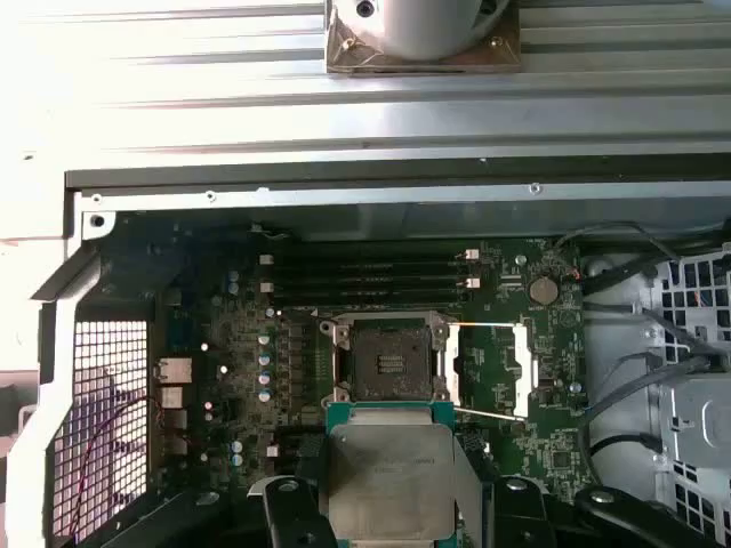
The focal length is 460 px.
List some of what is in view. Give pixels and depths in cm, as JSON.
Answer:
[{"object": "cpu cover", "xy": [525, 371], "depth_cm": 28.2}]

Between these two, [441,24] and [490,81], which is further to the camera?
[490,81]

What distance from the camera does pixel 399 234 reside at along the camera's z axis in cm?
32.0

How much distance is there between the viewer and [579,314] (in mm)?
333

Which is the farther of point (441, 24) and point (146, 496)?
point (441, 24)

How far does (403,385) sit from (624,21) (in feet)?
1.146

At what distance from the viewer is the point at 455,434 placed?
15.5 centimetres

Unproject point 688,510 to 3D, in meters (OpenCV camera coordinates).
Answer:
(0.228, 0.163, 0.315)

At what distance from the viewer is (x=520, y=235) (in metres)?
0.338

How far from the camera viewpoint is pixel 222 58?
385 mm

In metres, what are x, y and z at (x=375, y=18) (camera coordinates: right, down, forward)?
(0.009, -0.198, 0.342)

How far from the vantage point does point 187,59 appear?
386mm

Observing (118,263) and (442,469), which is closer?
(442,469)

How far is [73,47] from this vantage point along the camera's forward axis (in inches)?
15.29

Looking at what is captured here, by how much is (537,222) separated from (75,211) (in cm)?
25.7

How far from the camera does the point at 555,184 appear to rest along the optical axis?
19.0cm

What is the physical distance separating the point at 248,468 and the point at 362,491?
0.202 metres

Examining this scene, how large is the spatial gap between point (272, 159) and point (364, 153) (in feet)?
0.252
